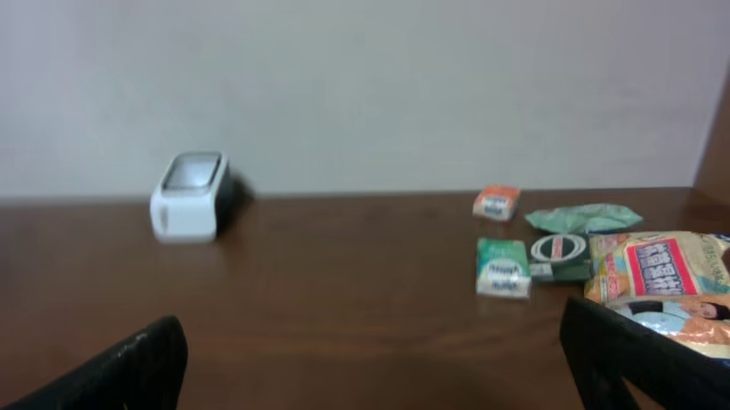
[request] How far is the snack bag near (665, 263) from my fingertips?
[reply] 39.4 cm
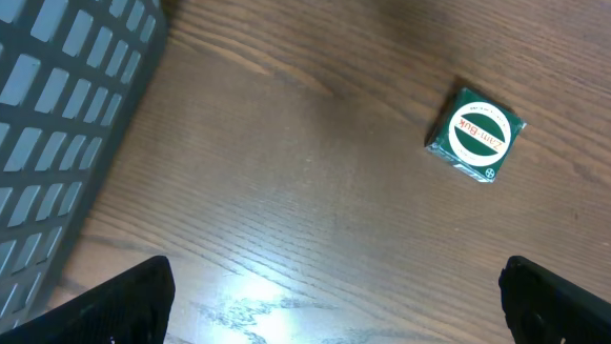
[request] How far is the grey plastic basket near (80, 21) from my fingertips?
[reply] 20.8 cm
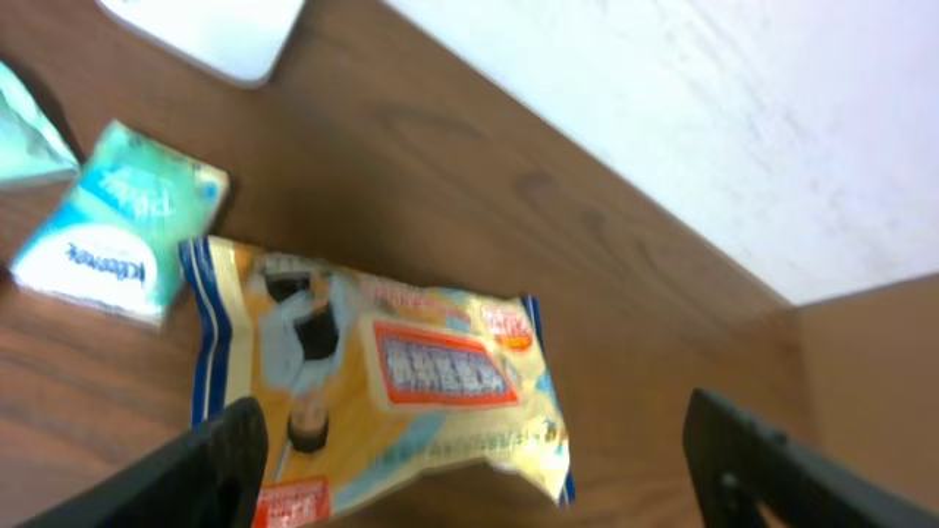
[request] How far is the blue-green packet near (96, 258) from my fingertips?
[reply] 17.7 cm
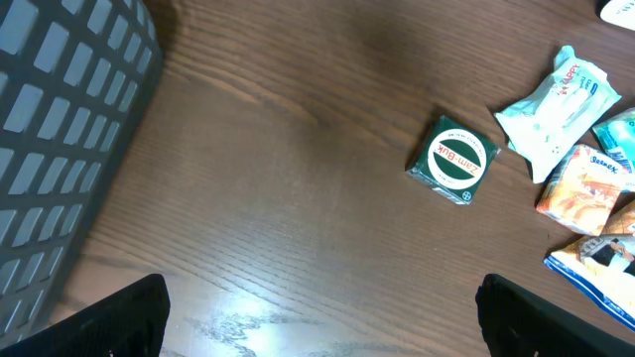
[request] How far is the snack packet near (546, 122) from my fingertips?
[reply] 30.3 cm
